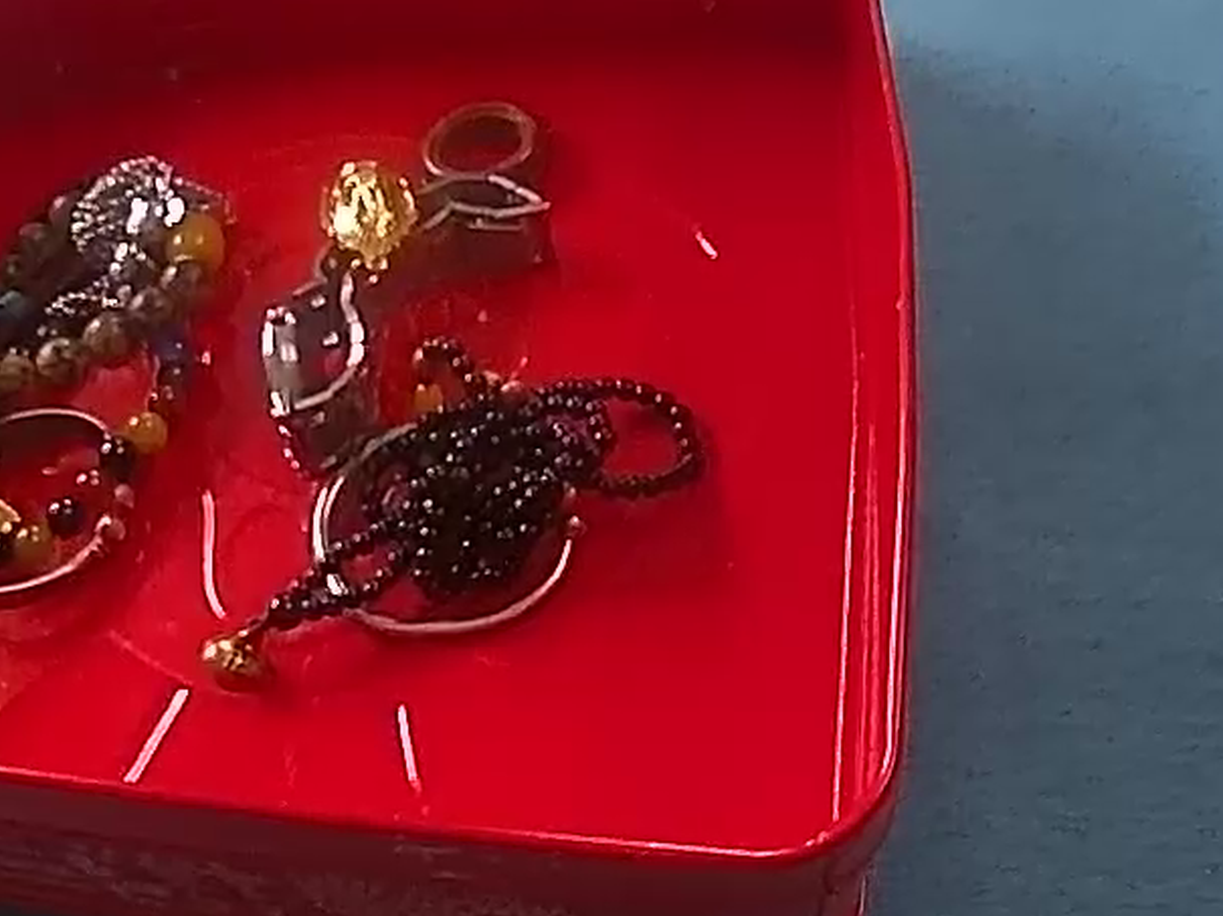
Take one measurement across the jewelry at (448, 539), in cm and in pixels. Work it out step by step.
Actual size ≈ 4.2 cm
Edge pixels: (369, 441), (512, 619)
Apparent size = sqrt((512 - 369)^2 + (619 - 441)^2) = 228 px
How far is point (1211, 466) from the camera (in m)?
0.194
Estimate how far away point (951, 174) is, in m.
0.236
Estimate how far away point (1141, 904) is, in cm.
16.5
